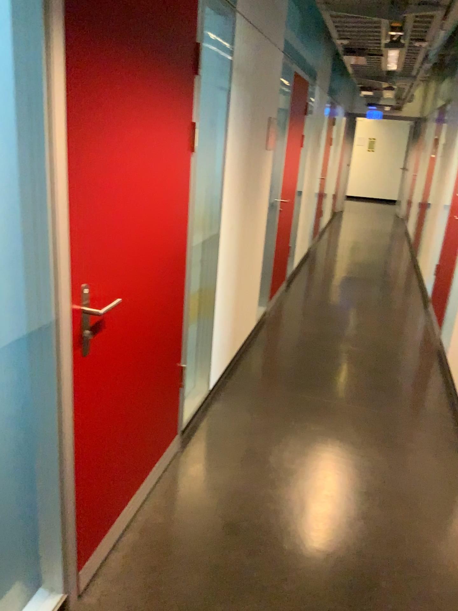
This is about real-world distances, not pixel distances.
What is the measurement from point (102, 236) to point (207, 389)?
179cm

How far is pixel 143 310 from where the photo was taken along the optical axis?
195 centimetres

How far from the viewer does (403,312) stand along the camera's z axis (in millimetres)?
4996

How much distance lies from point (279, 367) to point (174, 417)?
132 cm

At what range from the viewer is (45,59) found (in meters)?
1.22

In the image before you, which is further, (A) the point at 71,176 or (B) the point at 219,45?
(B) the point at 219,45

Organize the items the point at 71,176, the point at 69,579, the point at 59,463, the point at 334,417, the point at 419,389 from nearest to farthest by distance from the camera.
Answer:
the point at 71,176
the point at 59,463
the point at 69,579
the point at 334,417
the point at 419,389

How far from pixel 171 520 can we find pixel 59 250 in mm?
1363

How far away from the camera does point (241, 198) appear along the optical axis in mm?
3092

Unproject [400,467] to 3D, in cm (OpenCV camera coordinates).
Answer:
(90, 88, 264)

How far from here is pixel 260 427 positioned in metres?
2.91

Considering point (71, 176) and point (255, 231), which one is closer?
point (71, 176)

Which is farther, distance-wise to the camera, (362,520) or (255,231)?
(255,231)

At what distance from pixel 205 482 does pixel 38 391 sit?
1.21 metres

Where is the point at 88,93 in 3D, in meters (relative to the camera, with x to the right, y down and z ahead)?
(-0.37, -0.55, 1.35)

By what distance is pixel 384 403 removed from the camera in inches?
129

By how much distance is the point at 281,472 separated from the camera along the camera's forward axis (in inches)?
99.6

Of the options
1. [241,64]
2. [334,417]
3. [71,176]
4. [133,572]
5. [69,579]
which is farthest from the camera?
[334,417]

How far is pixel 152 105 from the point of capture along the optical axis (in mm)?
1731

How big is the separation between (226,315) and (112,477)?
4.92 ft

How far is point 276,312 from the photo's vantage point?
477 cm

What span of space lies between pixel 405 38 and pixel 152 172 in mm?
2499

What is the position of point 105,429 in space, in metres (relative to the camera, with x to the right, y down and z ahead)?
(-0.43, 0.46, 1.78)
